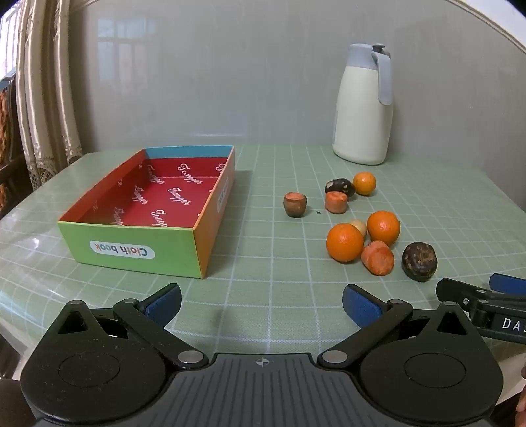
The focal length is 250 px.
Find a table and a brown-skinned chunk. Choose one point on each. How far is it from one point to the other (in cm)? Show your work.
Table: at (279, 289), depth ≈ 21.3 cm
Brown-skinned chunk: at (295, 204), depth ≈ 29.6 cm
Offset across the image ≈ 8.6 cm
Depth offset = 29.6 - 21.3 = 8.3 cm
Straight-line distance = sqrt(offset across the image^2 + depth offset^2) = sqrt(8.6^2 + 8.3^2) = 12.0 cm
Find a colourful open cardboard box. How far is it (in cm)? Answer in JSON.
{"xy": [138, 249], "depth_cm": 19.9}
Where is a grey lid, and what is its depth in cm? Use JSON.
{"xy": [360, 57], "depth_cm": 36.9}
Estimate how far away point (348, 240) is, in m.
0.225
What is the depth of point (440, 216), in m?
0.318
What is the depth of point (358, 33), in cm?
41.5
